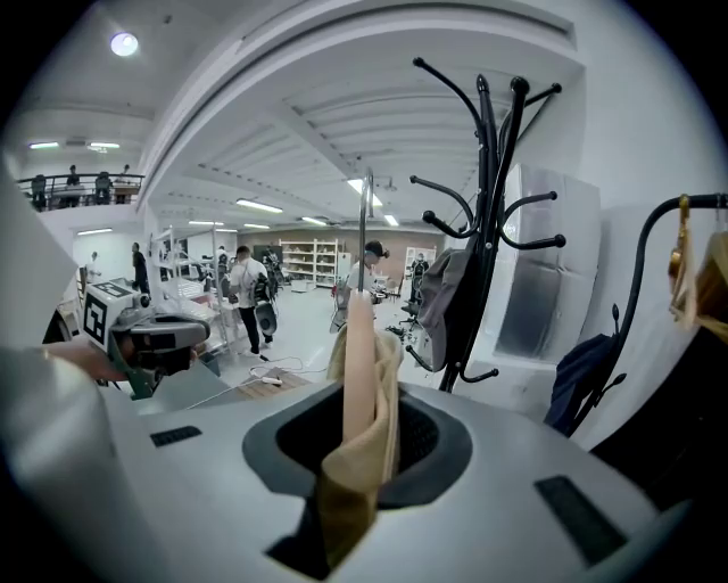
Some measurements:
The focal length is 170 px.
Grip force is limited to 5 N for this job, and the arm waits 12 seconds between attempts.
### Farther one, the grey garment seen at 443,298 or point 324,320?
point 324,320

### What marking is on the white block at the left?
A black-and-white square marker pattern.

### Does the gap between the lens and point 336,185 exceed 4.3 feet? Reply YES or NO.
YES

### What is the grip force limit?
5 N

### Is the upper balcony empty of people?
No, people are up there.

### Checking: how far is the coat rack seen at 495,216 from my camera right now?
0.8 feet

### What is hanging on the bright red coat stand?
The coat stand is black, not red; a grey garment hangs on it.

